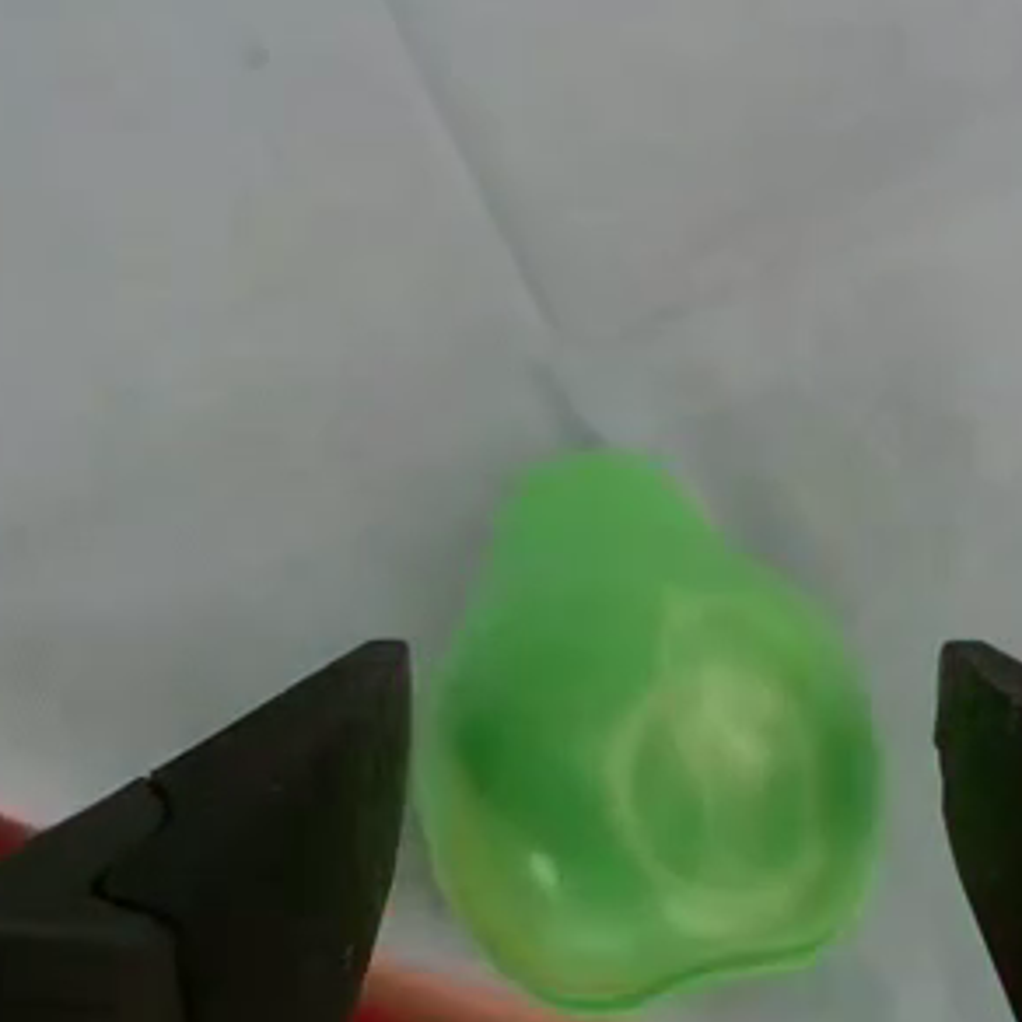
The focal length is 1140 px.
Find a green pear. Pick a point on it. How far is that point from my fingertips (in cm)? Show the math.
Where the fingertips would meet: pixel (679, 695), depth ≈ 11.0 cm
Green pear: pixel (649, 771), depth ≈ 9.8 cm
Forward = object depth − fingertip depth = 9.8 − 11.0 = -1.2 cm
Right of the fingertips ≈ -0.4 cm
Down from the fingertips ≈ 0.5 cm
Straight-line distance = √(forward² + right² + down²) = √((-1.2)² + (-0.4)² + 0.5²) = 1.4 cm
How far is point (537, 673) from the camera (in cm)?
10.4
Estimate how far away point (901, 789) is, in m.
0.142
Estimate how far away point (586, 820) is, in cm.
9.8
